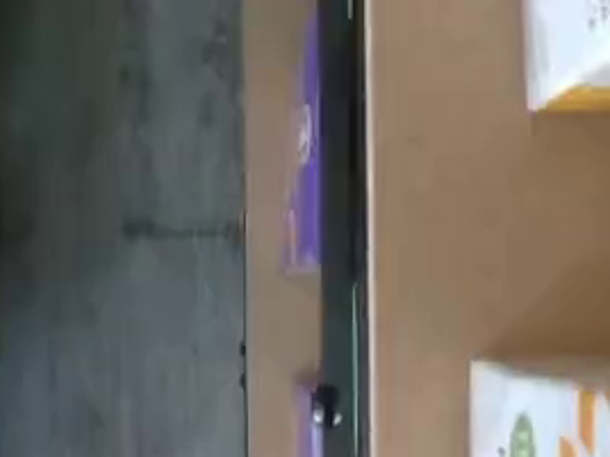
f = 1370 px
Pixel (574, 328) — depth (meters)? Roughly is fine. approximately 0.25 meters
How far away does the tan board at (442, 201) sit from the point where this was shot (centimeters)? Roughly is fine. approximately 25 centimeters
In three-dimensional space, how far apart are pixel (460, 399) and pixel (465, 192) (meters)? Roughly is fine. approximately 0.04 meters
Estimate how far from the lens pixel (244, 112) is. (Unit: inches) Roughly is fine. approximately 36 inches
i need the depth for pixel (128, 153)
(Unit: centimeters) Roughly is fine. approximately 98 centimeters
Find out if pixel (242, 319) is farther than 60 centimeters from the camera yep
